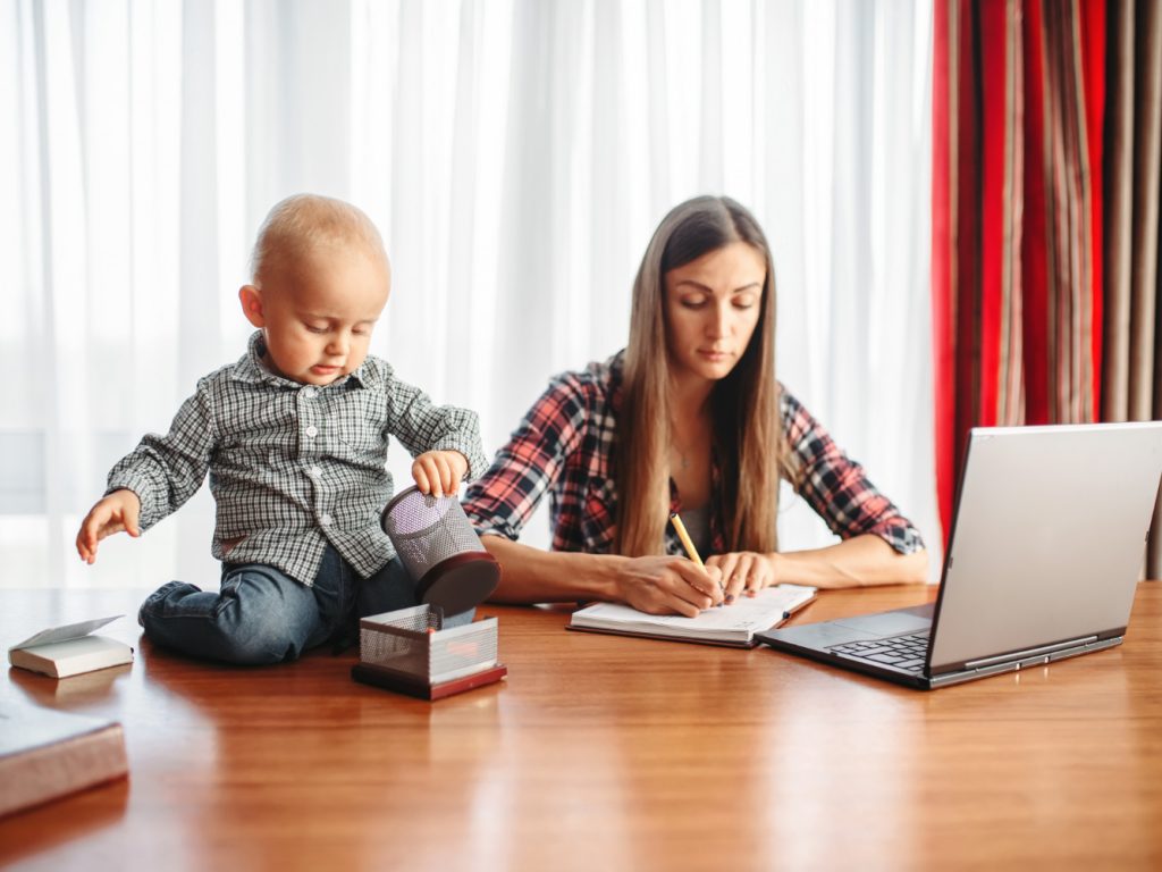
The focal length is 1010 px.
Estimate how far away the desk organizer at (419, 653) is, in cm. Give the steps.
Opposite edges: (360, 644), (507, 669)
Actual size: about 13.9 cm
Size in pixels = sqrt((507 - 360)^2 + (669 - 644)^2) = 149 px
Distance from the camera = focal length * actual size / size in pixels = 1010 * 13.9 / 149 = 94.2 cm
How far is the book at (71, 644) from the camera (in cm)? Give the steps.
Opposite edges: (11, 666), (125, 643)
Actual size: about 11.6 cm
Size in pixels = sqrt((125 - 11)^2 + (666 - 643)^2) = 116 px
Distance from the camera = focal length * actual size / size in pixels = 1010 * 11.6 / 116 = 101.0 cm
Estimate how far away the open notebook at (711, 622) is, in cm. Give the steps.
Opposite edges: (568, 625), (814, 600)
Actual size: about 29.3 cm
Size in pixels = sqrt((814 - 568)^2 + (625 - 600)^2) = 247 px
Distance from the camera = focal length * actual size / size in pixels = 1010 * 29.3 / 247 = 119.8 cm
